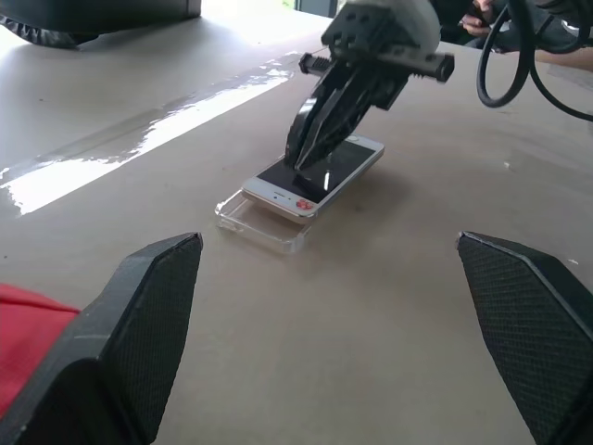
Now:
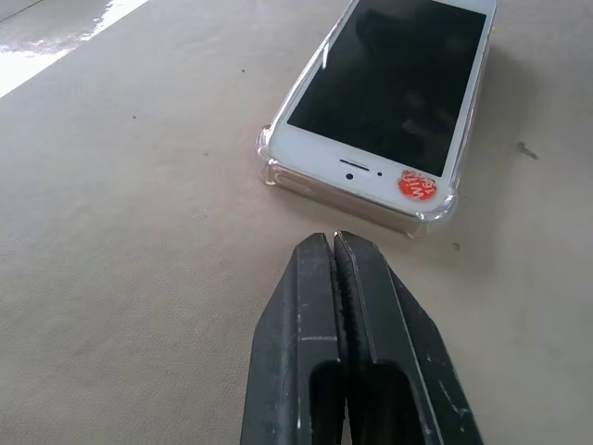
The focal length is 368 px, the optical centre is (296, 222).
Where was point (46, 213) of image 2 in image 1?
[110, 215]
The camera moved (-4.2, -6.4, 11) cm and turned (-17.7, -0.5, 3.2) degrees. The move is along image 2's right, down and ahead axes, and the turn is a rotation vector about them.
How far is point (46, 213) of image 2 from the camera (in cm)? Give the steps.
Same point in image 1: (110, 215)
Lens distortion: small
With the camera's turn undone = (110, 215) rotated by (17.7, 0.5, -3.2) degrees = (101, 108)
Shift in y = 108 - 213 = -105 px
Pixels from centre = 108 - 222 = -114 px
Depth = (focal length · move down - pixels from centre · move ahead) / shift = (368 · (-6.4) - (-114) · 11) / (-105) = (-2355.2 - (-1254)) / (-105) = -1101.2 / (-105) = 10.5 cm
